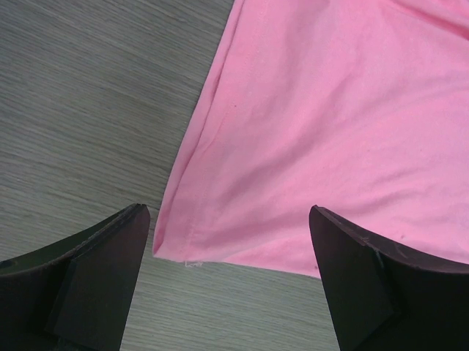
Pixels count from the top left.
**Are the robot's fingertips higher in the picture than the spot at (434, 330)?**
Yes.

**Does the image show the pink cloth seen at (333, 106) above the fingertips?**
Yes.

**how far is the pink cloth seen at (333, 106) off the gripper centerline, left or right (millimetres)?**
87 mm to the right.

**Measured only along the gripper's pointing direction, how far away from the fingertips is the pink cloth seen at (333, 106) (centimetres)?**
About 11.9 cm.

